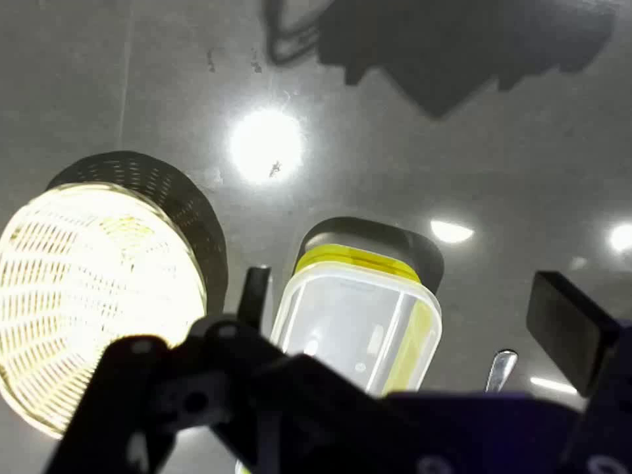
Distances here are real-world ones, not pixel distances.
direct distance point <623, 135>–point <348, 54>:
20.2 cm
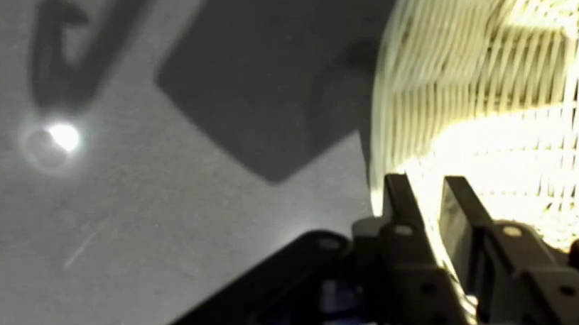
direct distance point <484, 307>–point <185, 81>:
17.4 cm
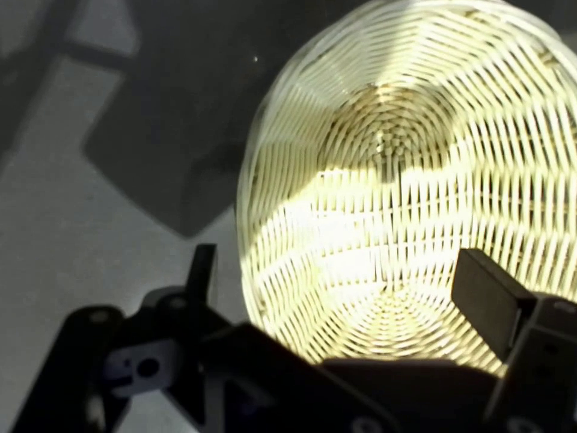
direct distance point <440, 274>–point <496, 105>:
10.1 cm
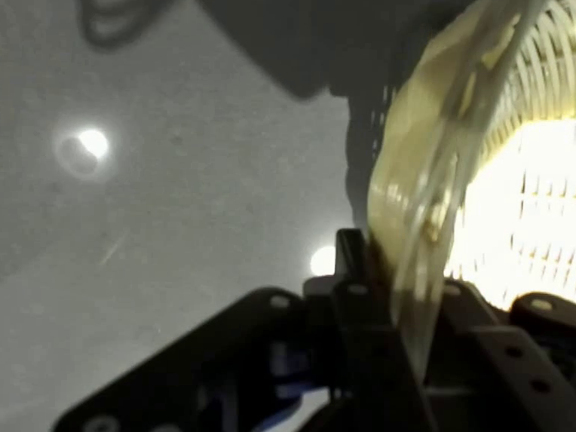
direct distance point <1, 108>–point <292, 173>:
17.8 cm
